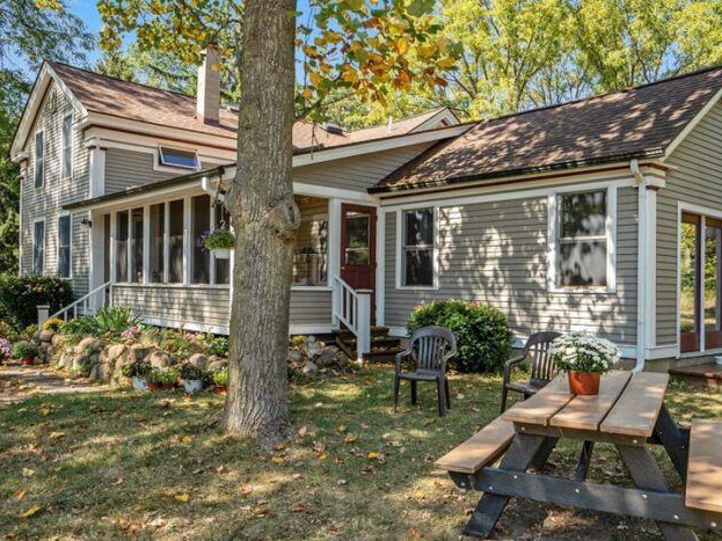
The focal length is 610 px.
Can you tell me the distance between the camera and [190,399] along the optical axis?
7014 mm

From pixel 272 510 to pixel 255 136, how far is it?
9.73ft

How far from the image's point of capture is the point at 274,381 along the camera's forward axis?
5.11 meters

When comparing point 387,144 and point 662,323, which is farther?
point 387,144

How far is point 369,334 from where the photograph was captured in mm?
9925

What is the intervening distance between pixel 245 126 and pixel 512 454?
11.3 feet

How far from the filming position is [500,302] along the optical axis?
31.5ft

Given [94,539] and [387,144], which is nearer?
[94,539]

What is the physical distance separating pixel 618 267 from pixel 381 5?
483 cm

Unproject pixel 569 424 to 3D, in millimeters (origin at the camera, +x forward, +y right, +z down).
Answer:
(3065, 1064, 786)

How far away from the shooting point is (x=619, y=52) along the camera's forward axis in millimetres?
24633

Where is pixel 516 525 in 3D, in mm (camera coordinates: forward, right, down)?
(3506, 903, 1481)

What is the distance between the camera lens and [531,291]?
30.2 feet

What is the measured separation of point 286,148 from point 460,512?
126 inches

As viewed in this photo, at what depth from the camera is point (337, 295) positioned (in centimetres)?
1036

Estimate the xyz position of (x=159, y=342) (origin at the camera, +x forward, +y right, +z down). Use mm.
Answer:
(9624, -3125, 1117)

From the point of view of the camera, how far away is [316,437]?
5.26 metres

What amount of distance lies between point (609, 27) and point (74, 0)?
797 inches

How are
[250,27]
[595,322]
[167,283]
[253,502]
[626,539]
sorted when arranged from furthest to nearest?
[167,283] > [595,322] > [250,27] > [253,502] > [626,539]

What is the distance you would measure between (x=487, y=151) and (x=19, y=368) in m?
8.44

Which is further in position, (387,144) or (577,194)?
(387,144)

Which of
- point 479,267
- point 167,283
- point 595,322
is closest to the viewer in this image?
point 595,322

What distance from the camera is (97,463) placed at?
15.5ft
